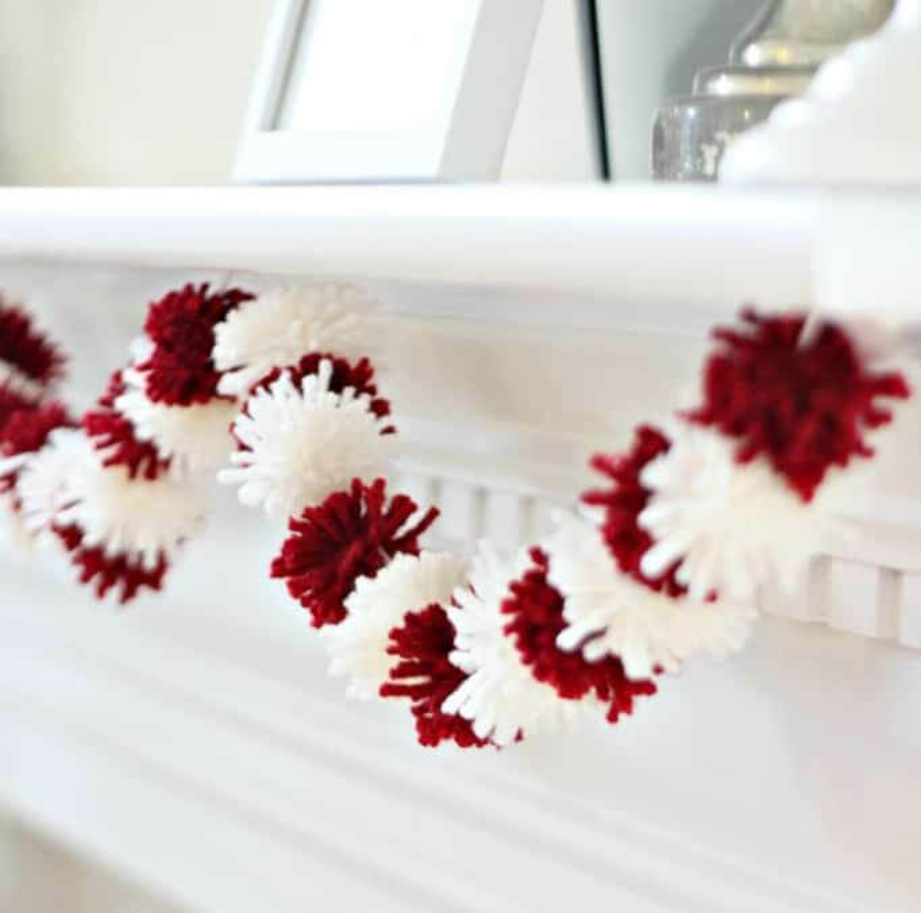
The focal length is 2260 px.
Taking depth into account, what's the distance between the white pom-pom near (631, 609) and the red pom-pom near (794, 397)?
About 4.2 inches.
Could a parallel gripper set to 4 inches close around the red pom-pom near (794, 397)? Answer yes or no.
yes
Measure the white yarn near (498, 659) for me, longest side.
Maybe 2.6 inches.
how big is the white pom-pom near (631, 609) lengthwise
around 2.4 inches
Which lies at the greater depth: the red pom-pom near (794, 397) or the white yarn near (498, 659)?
The white yarn is the farther one.
